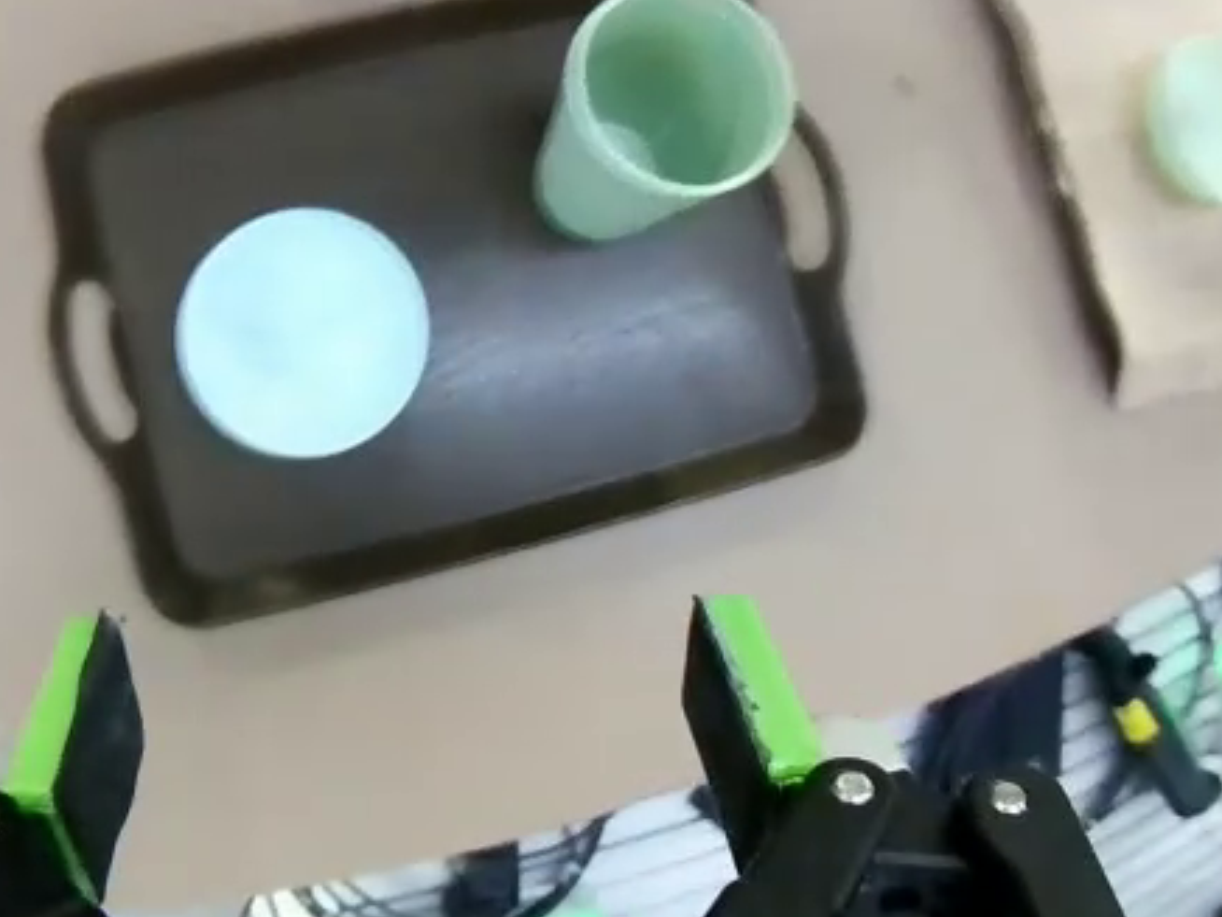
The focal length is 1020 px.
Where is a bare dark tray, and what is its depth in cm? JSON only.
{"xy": [654, 368], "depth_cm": 53.2}
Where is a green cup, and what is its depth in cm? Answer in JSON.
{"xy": [674, 116], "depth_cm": 47.9}
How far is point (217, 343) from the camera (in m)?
0.463
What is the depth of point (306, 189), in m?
0.524
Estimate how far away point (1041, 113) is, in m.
0.550
